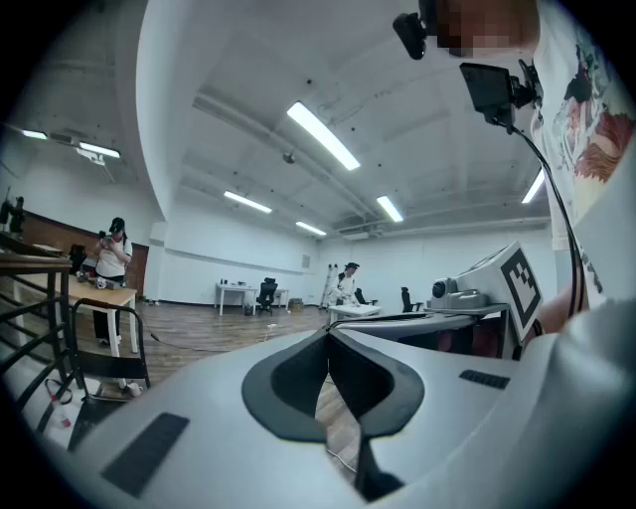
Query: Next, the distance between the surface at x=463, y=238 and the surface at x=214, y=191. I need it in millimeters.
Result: Approx. 7222 millimeters
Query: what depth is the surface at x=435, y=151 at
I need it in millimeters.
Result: Approx. 2216 millimeters
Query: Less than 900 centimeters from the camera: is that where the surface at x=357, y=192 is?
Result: Yep
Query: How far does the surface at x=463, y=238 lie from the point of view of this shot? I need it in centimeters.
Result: Approx. 335.9 centimeters
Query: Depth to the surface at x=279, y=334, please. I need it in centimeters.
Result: Approx. 282.1 centimeters
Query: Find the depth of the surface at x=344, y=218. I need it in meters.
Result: Approx. 5.257 meters
